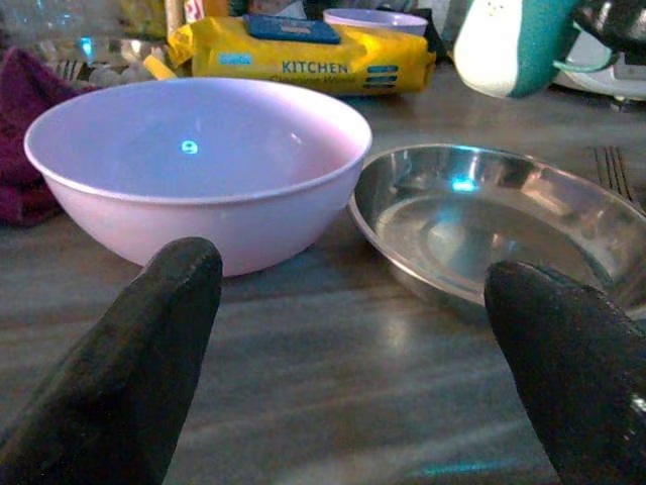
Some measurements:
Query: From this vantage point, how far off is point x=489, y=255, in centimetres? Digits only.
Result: 22.4
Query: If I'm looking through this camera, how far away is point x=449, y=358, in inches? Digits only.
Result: 6.5
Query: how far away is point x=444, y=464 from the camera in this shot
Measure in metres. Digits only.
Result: 0.132
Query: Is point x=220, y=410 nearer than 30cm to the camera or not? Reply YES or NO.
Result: YES
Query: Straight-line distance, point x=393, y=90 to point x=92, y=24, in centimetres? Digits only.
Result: 43.9
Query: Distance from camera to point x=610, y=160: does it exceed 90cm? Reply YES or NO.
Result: NO
